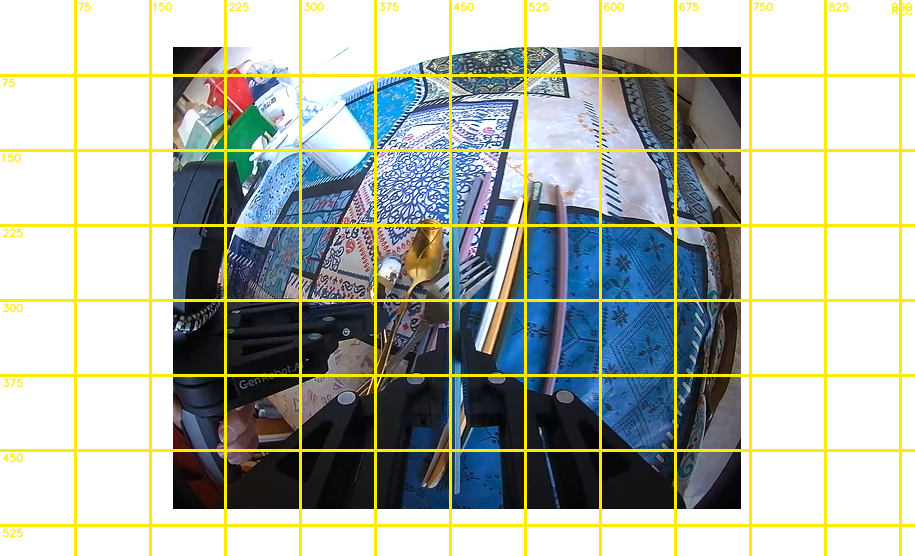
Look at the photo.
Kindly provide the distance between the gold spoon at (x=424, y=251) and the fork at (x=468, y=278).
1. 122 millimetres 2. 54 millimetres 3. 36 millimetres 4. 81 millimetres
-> 3.
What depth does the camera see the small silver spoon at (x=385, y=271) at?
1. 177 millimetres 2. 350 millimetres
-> 1.
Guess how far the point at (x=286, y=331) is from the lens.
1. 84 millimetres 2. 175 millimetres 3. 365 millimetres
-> 1.
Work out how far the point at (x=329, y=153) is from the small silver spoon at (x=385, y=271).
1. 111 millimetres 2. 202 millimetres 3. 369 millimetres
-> 2.
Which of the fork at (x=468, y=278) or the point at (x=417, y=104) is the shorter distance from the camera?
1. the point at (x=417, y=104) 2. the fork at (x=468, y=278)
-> 2.
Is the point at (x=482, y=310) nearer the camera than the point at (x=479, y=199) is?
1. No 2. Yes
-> 2.
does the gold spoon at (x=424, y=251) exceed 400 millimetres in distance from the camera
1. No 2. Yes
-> 1.
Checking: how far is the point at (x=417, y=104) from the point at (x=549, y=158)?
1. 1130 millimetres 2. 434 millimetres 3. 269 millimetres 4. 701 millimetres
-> 3.
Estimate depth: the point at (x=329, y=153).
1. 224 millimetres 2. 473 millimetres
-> 1.
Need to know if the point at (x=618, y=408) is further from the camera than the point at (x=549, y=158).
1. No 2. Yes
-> 1.
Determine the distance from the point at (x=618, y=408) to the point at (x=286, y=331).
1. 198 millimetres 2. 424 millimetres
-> 1.
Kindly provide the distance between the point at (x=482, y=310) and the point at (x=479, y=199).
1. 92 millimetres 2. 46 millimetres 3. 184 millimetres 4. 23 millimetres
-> 1.
